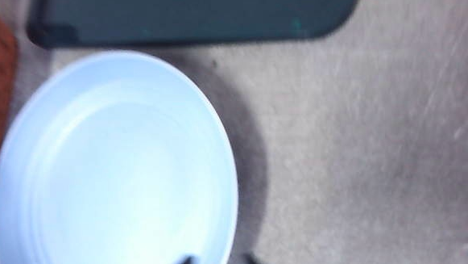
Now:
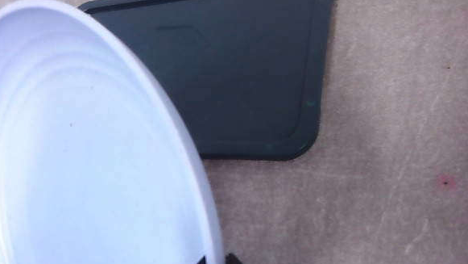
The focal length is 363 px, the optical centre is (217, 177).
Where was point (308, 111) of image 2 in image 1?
out of view
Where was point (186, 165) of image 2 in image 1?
moved
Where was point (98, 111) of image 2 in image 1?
out of view
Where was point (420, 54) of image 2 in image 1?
out of view
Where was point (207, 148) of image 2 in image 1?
[222, 31]
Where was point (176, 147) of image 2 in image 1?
moved
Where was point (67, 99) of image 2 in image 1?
out of view
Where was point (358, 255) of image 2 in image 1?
[398, 143]
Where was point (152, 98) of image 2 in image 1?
moved
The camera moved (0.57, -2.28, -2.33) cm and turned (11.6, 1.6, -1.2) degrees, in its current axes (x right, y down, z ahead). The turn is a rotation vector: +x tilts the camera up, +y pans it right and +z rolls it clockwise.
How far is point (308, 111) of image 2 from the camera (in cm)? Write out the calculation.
Match in image 1: out of view, so can't triangulate
Estimated depth ≈ 25.0 cm
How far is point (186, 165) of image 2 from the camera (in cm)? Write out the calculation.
Match in image 1: it moved, so can't triangulate
Estimated depth ≈ 9.9 cm
